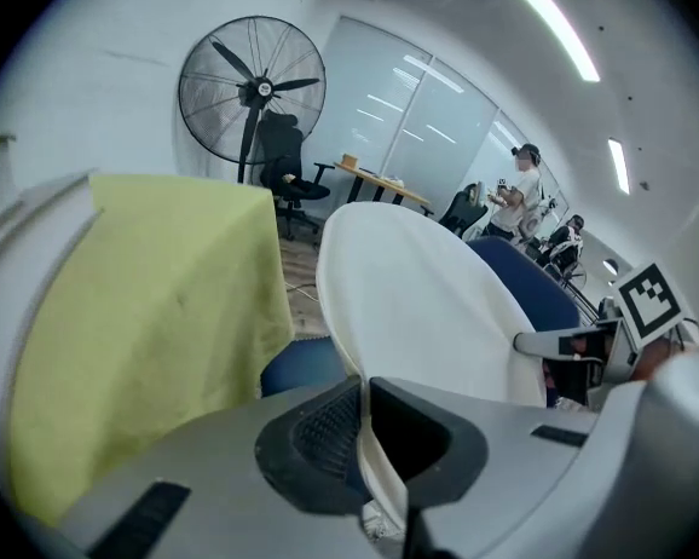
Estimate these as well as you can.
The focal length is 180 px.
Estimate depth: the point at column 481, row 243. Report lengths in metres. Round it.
0.37 metres
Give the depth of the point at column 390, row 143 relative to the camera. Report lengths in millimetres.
2035 millimetres
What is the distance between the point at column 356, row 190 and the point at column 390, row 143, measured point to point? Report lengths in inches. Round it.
39 inches
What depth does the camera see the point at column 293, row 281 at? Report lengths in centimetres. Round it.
134 centimetres
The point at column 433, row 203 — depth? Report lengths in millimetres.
2522 millimetres
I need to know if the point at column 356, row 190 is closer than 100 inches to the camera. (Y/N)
Y
